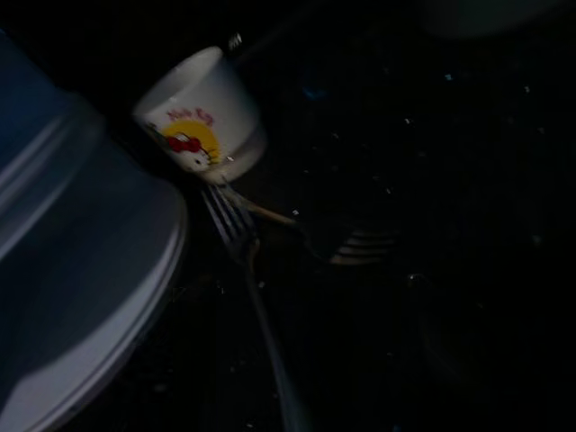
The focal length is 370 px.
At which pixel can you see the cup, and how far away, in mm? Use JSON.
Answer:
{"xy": [202, 112], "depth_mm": 244}

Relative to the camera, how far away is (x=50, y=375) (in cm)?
22.1

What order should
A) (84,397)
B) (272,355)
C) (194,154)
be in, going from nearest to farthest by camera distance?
(272,355)
(84,397)
(194,154)

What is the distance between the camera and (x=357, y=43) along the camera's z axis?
1.036 feet

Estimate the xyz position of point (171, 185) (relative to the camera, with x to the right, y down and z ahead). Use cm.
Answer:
(-9.5, -2.3, 28.9)

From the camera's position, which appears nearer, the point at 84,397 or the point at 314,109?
the point at 84,397

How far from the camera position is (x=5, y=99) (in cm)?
23.0

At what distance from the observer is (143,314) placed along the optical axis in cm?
22.6

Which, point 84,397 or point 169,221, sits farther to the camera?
point 169,221

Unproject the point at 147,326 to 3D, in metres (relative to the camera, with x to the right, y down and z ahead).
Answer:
(-0.090, 0.070, 0.227)

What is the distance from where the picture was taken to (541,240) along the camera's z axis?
0.152m

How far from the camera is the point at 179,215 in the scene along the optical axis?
26.5 cm

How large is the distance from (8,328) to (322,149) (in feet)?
0.790

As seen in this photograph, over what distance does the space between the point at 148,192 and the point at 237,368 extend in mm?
167

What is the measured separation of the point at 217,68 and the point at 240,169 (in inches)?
2.80

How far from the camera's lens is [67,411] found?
21.2 centimetres

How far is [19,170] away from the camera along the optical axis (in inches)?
6.17

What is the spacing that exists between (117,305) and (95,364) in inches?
1.42
